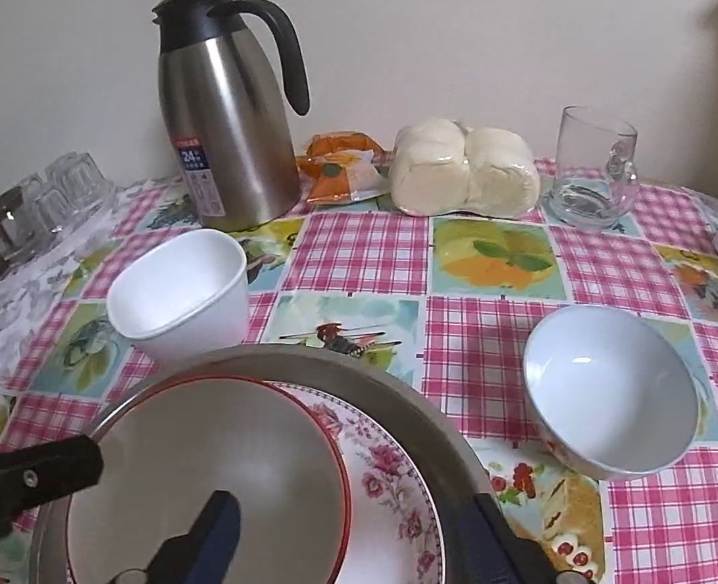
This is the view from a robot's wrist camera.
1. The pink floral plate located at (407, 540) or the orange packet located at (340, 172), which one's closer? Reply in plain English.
The closer one is the pink floral plate.
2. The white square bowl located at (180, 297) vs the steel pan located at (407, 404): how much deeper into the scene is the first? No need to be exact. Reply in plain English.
It's 153mm deeper.
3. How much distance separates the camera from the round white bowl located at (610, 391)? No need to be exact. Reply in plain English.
228mm, roughly.
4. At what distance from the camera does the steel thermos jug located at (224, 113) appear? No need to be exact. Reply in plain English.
Maybe 365mm.
